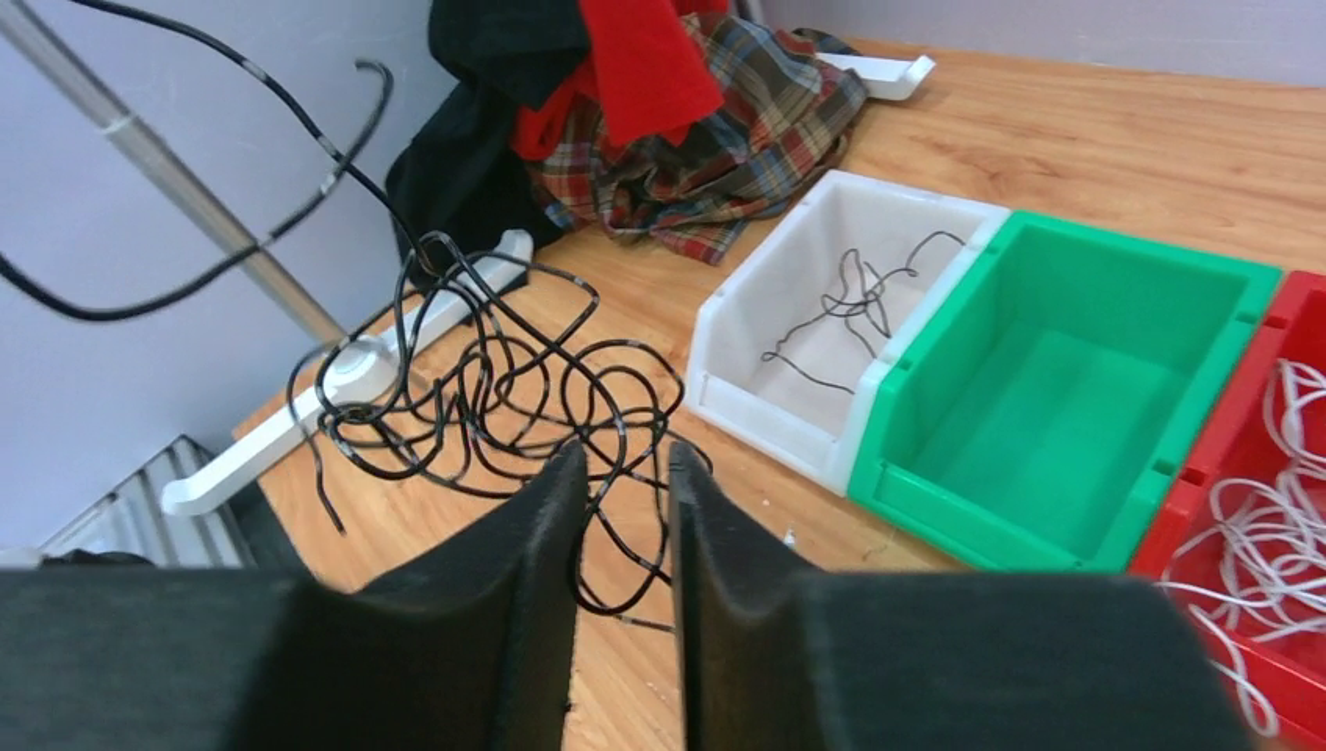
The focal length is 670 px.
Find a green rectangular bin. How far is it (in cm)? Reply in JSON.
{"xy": [1051, 387], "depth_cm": 38.3}
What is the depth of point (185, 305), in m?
0.593
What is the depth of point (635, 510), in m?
0.425
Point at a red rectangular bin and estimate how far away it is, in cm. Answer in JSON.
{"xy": [1282, 337], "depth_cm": 28.1}
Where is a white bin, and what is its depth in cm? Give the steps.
Position in the image: (762, 406)
Opposite edges: (748, 441), (899, 185)
Apparent span = √((899 − 748)² + (441 − 185)²) = 297 px
Real span ≈ 18.4 cm
Distance = focal length × real span / apparent span = 670 × 18.4 / 297 = 41.5 cm
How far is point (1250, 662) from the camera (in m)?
0.245
